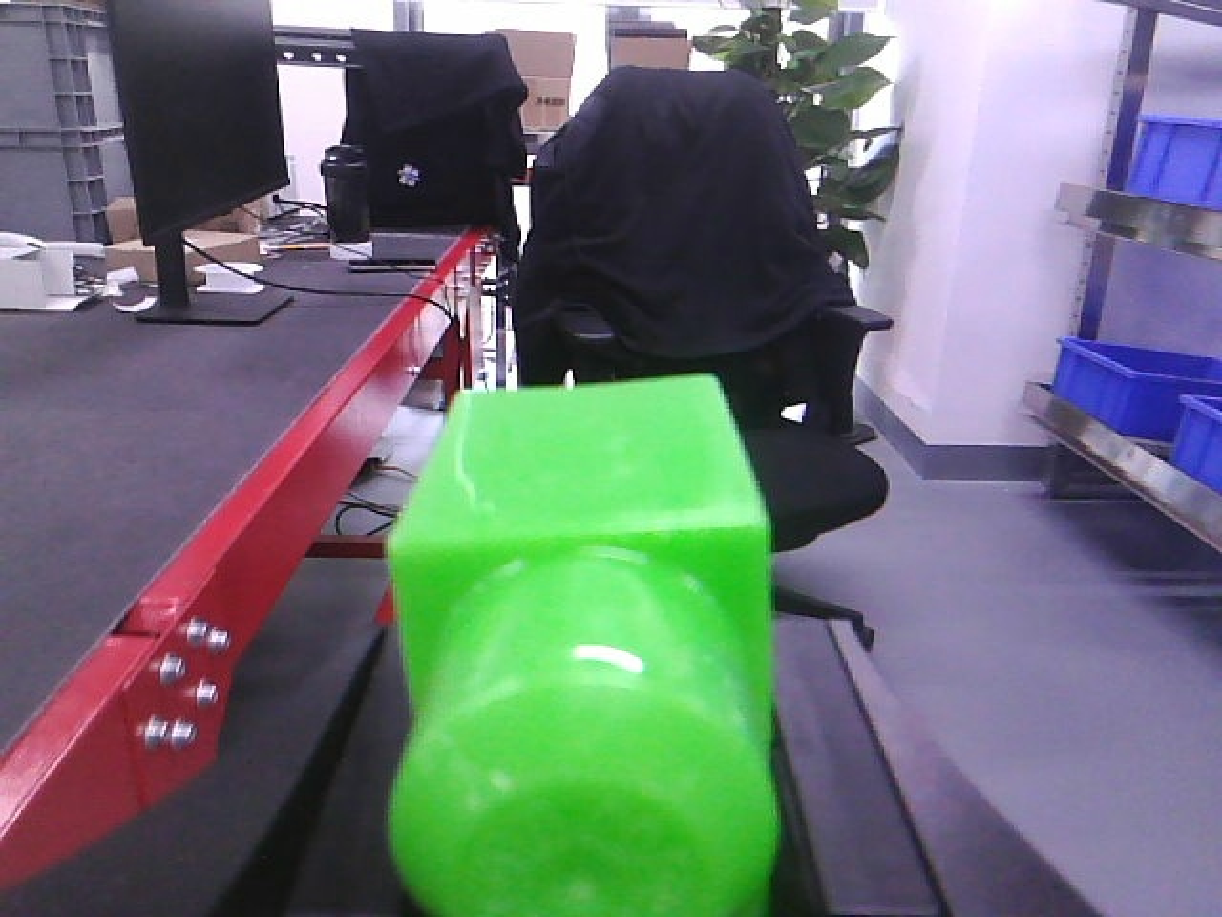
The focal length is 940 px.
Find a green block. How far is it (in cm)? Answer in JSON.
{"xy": [583, 726], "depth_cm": 7.5}
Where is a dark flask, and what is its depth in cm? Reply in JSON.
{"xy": [346, 191], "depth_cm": 173.3}
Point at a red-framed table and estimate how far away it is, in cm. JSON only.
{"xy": [289, 518], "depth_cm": 85.0}
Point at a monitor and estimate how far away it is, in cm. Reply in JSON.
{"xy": [193, 134], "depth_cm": 122.1}
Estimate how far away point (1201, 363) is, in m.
2.284
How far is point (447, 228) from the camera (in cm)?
213.7
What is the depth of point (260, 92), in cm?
144.1
